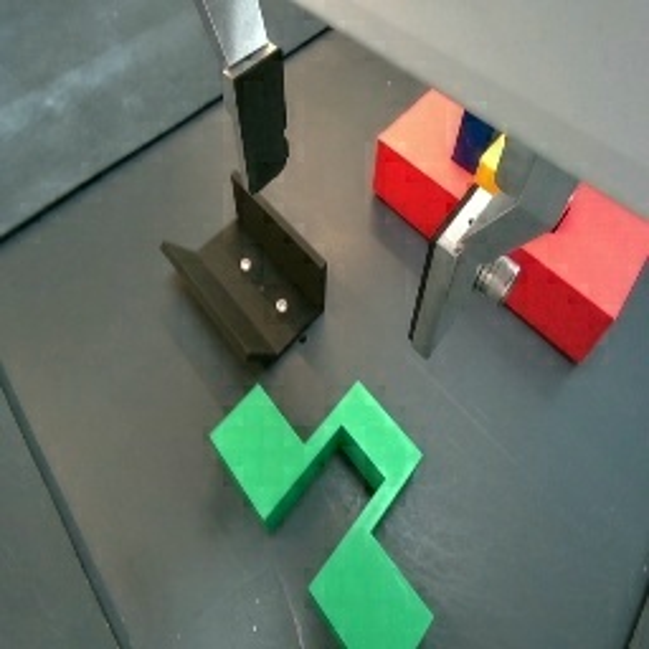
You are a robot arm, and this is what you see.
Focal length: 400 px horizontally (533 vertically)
Point 158,508 — depth?
28.4 centimetres
If you measured straight from point 168,211 to the black fixture seen at 254,285 with a ruler, what would you get?
12.7 centimetres
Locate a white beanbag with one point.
This photo doesn't show any white beanbag.
